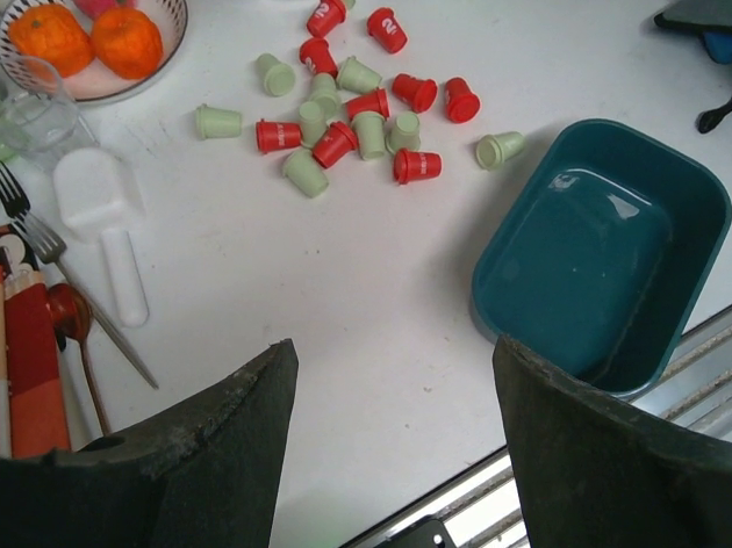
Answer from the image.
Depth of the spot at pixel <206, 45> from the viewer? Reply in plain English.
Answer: In this image, the depth of the spot at pixel <206, 45> is roughly 538 millimeters.
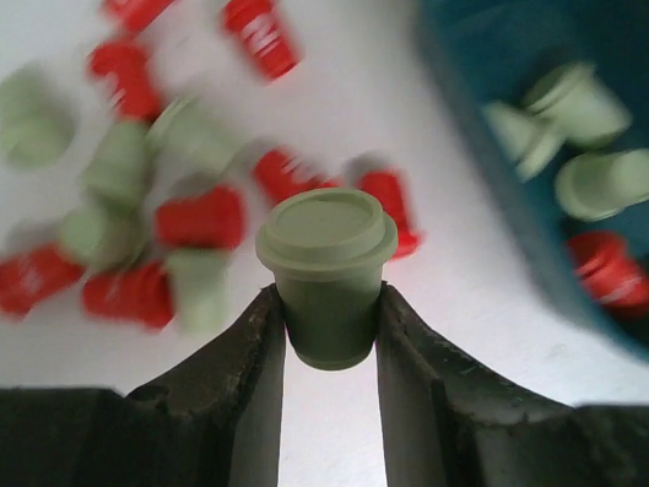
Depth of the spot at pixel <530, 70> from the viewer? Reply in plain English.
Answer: In this image, the depth of the spot at pixel <530, 70> is roughly 283 millimeters.
